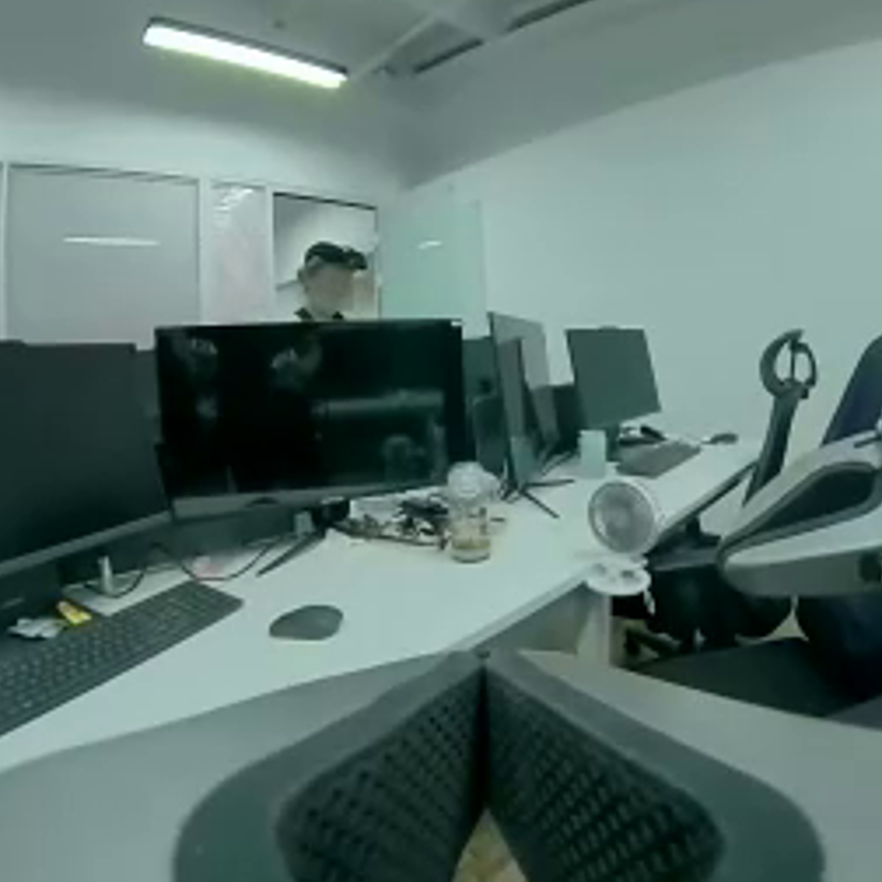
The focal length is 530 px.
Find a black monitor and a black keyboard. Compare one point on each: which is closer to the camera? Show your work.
Black monitor: at (292, 411), depth ≈ 98.6 cm
Black keyboard: at (43, 677), depth ≈ 49.8 cm
Compare the depths: 49.8 < 98.6
Closer to the camera: black keyboard
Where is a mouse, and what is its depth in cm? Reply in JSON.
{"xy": [306, 621], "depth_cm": 71.7}
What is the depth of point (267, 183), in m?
3.424
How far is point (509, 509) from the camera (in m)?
1.288
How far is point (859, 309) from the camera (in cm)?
234.7
